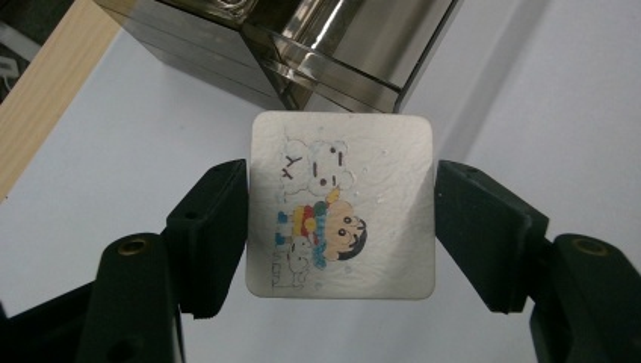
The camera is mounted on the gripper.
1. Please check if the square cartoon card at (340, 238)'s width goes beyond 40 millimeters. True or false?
true
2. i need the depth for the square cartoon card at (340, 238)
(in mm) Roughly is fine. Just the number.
99
